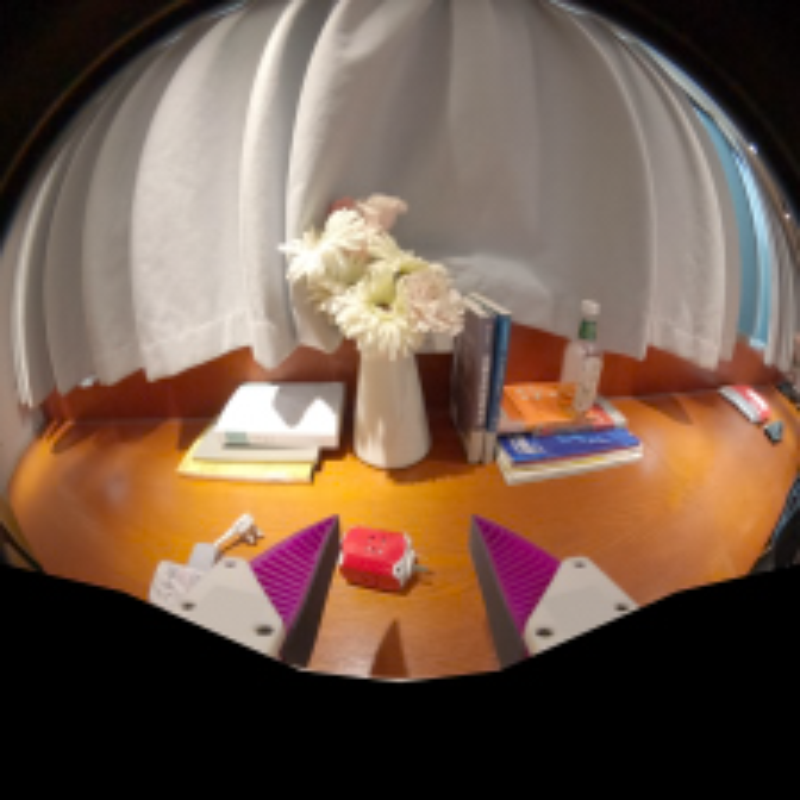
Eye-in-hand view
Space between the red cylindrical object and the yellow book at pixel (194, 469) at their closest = 16.0 centimetres
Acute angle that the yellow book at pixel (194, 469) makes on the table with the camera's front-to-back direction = 89 degrees
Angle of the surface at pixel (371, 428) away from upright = 14 degrees
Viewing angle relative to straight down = 61 degrees
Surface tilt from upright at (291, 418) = 81 degrees
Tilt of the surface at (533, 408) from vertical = 89 degrees
